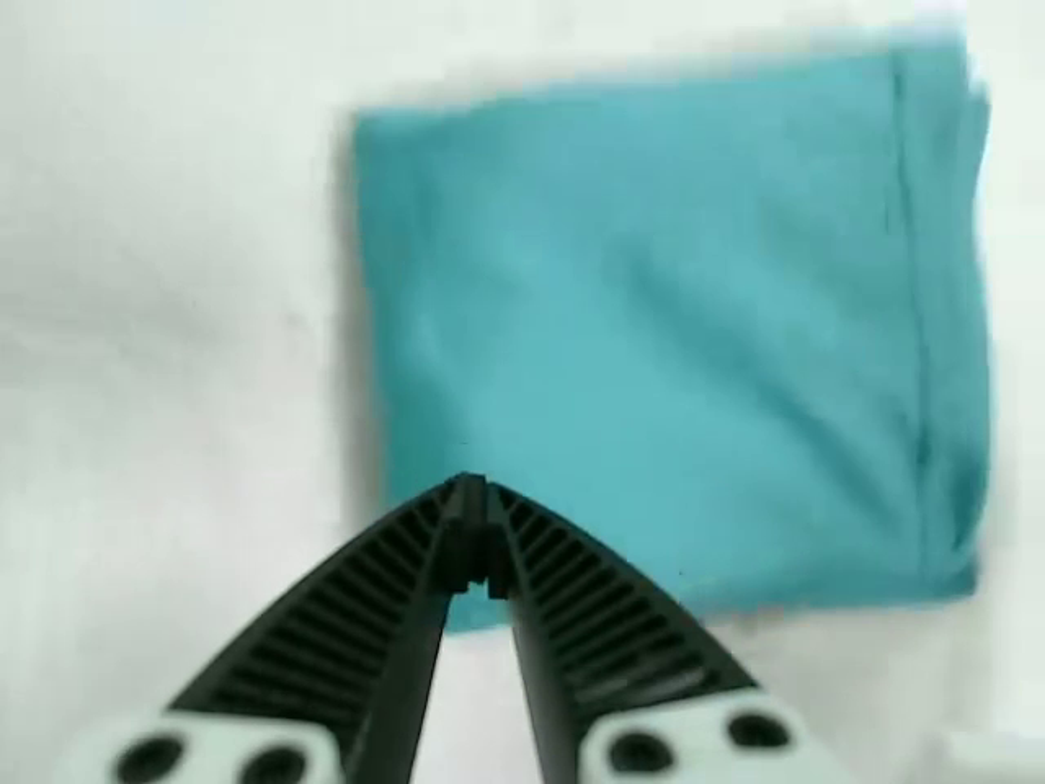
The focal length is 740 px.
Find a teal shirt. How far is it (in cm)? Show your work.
Position in the image: (670, 327)
Edges: (371, 355), (985, 318)
Size in the image = √((985 − 371)² + (355 − 318)²) = 615 px
Physical size ≈ 18.7 cm
Distance from the camera = focal length × physical size ÷ size in the image = 740 × 18.7 ÷ 615 = 22.5 cm
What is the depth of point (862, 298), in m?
0.221
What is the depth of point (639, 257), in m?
0.213
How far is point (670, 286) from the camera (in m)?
0.213
